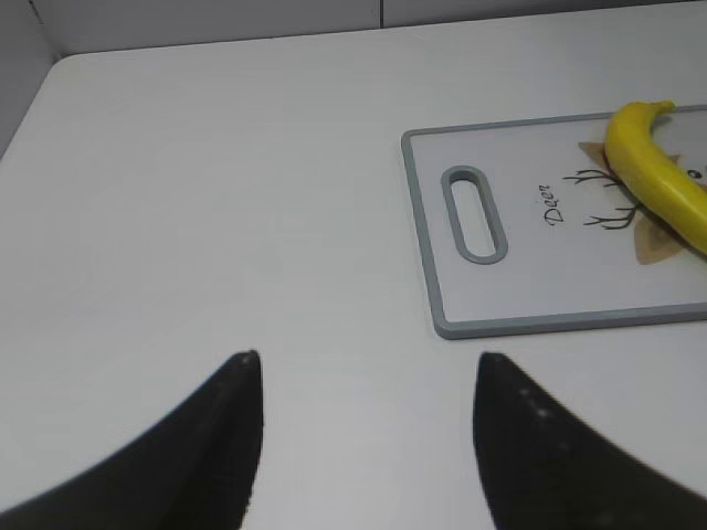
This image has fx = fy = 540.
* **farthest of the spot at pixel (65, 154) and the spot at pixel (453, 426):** spot at pixel (65, 154)
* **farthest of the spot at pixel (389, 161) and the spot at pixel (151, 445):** spot at pixel (389, 161)
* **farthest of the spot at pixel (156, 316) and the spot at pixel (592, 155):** spot at pixel (592, 155)
